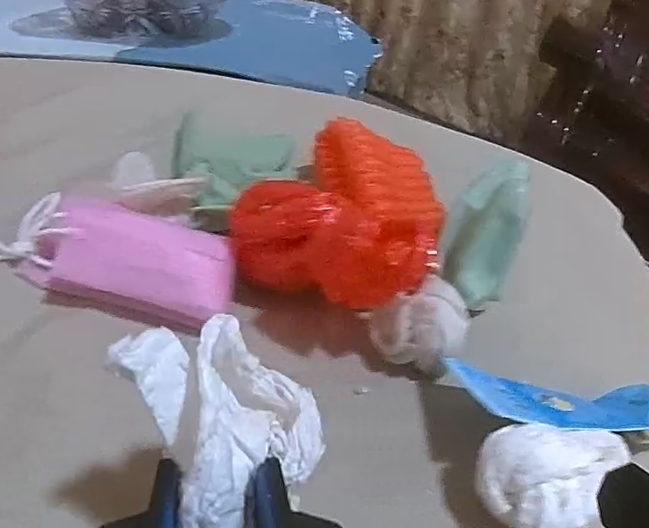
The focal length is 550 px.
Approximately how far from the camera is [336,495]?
0.550 feet

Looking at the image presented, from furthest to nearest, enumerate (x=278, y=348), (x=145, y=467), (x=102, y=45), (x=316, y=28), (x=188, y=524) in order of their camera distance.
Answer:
1. (x=316, y=28)
2. (x=102, y=45)
3. (x=278, y=348)
4. (x=145, y=467)
5. (x=188, y=524)

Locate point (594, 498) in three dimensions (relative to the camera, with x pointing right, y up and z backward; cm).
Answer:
(9.3, -7.2, -15.5)

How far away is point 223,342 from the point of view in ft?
0.388

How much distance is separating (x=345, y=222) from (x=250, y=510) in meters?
0.120

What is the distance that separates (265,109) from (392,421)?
29.0 cm

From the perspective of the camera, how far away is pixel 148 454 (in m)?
0.161

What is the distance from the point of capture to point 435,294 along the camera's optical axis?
0.217 meters

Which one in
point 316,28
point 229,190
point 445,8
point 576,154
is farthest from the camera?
point 445,8

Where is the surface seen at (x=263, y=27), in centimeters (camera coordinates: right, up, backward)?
(-6.8, 31.3, -67.7)

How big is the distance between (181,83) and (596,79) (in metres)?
1.134

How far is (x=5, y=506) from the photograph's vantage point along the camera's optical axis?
13.1 centimetres

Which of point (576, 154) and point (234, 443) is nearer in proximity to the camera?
point (234, 443)

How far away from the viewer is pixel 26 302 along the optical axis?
199 millimetres

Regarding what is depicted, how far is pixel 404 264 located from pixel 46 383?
135 millimetres

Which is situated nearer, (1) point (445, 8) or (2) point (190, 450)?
(2) point (190, 450)

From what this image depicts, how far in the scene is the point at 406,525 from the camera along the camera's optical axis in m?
0.164

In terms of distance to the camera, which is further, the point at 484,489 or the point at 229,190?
the point at 229,190

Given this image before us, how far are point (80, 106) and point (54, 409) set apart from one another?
0.907 ft

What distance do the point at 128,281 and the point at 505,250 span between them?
0.505 ft

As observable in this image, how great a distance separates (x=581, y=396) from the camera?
0.239 metres

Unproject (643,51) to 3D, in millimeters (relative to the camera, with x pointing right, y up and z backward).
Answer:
(1038, 699, -1450)

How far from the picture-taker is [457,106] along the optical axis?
213.0 centimetres
